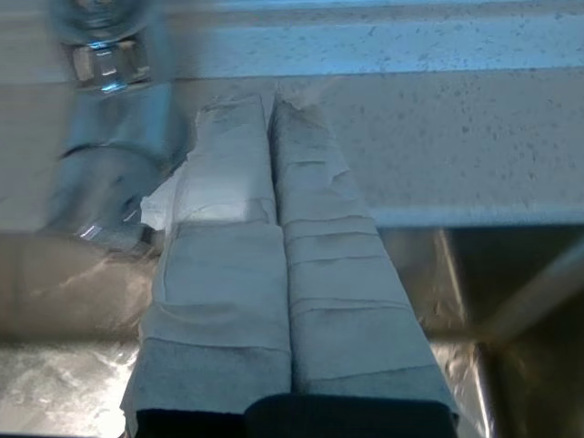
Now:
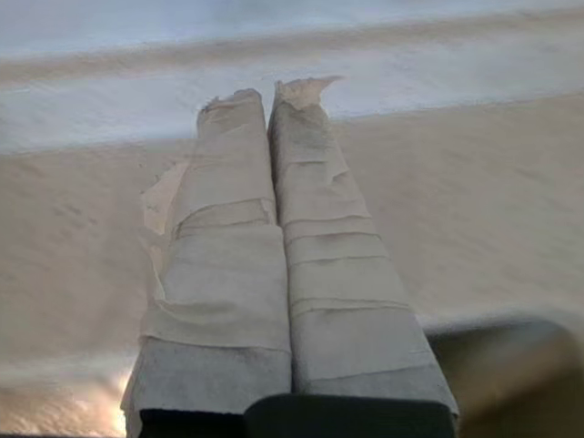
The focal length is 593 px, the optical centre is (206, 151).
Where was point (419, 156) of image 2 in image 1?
[523, 101]
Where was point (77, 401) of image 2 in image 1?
hidden
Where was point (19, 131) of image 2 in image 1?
[237, 59]
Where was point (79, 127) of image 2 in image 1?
[278, 59]
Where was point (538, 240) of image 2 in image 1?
out of view
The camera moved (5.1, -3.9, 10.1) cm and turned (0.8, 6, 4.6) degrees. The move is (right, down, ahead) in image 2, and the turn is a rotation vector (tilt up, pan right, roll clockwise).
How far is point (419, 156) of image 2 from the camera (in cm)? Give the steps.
In image 1: (523, 101)
Lens distortion: small
With the camera's turn undone = (523, 101) rotated by (-0.8, -6, -4.6) degrees = (442, 90)
Disparity in y = 90 - 156 = -66 px
Pixels from centre = 90 - 151 = -61 px
Depth = (focal length * move down - pixels from centre * move ahead) / disparity = (593 * (-3.9) - (-61) * 10.1) / (-66) = (-2312.7 - (-616.1)) / (-66) = -1696.6 / (-66) = 25.7 cm
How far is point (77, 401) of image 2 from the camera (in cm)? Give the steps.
In image 1: hidden, so can't triangulate
Depth by eye ≈ 21.9 cm
